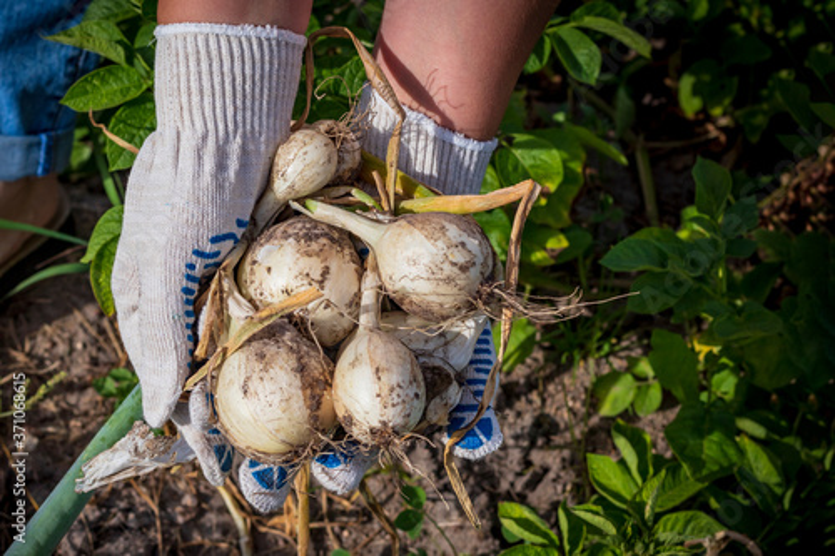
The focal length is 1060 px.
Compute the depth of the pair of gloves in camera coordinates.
54.3 centimetres
